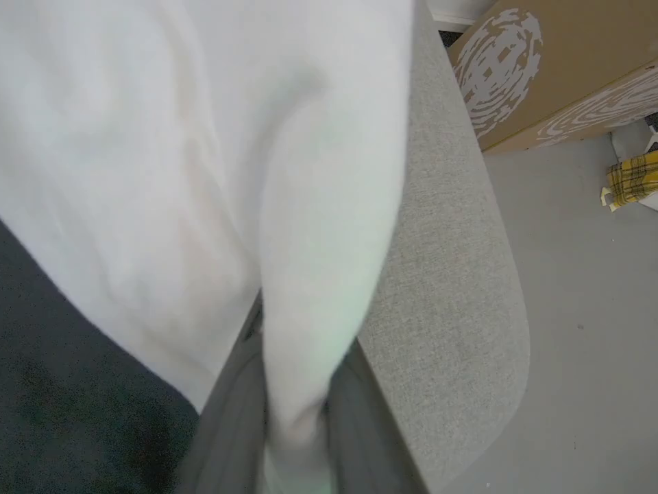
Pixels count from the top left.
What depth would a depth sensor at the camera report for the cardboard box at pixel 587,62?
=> Estimated at 470 mm.
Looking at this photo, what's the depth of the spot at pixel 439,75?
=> Its depth is about 227 mm.
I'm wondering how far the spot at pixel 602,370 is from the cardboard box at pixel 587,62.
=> Looks like 561 mm.
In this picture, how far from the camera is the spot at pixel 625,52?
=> The spot at pixel 625,52 sits about 432 mm away.
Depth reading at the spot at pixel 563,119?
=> Roughly 559 mm.
